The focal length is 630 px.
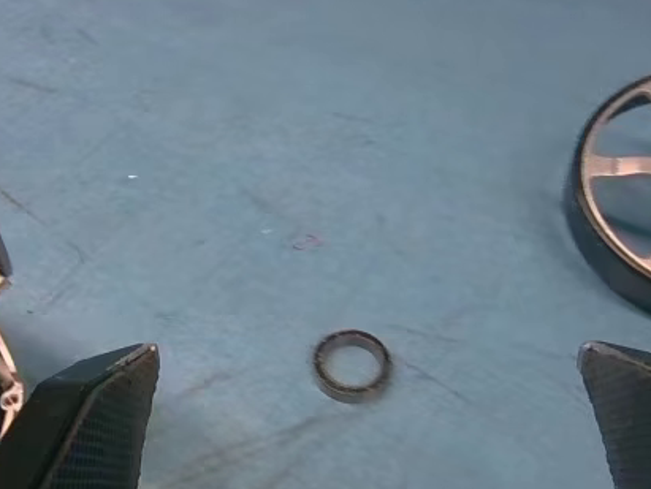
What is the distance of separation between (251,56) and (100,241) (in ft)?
0.398

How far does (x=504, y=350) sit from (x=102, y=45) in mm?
214

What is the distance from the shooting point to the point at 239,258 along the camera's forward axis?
0.190 meters

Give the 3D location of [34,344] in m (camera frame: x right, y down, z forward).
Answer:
(-0.079, 0.027, 0.165)

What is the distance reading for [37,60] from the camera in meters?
0.263

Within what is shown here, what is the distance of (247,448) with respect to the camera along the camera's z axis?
0.147m

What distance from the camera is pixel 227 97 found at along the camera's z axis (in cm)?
25.2

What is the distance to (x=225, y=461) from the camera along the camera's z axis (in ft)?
0.473

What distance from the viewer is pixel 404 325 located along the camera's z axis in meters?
0.175

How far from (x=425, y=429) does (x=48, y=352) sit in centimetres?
10.1

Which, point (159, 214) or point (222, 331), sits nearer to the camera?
point (222, 331)

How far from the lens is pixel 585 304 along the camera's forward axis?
7.22 inches

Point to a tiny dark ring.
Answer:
[352,363]

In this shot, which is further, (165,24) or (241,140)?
(165,24)

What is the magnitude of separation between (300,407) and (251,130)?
0.118 m

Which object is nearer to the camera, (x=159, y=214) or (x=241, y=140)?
(x=159, y=214)

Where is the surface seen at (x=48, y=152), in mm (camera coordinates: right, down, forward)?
(-100, -33, 223)

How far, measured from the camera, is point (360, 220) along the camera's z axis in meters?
0.204
